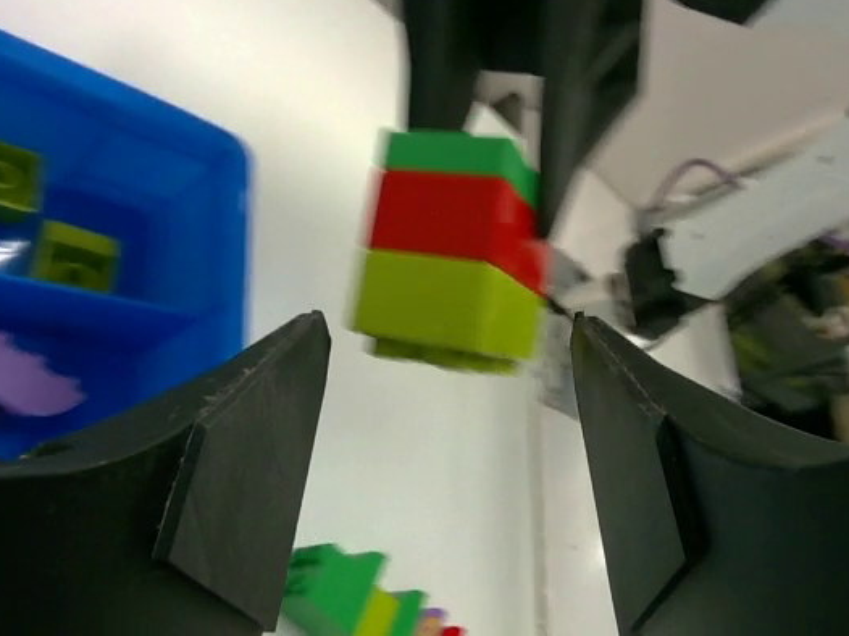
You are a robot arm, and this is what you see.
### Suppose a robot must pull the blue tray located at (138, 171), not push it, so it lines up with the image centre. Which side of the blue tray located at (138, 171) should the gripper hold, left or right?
right

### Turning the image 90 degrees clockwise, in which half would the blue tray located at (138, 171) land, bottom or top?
top

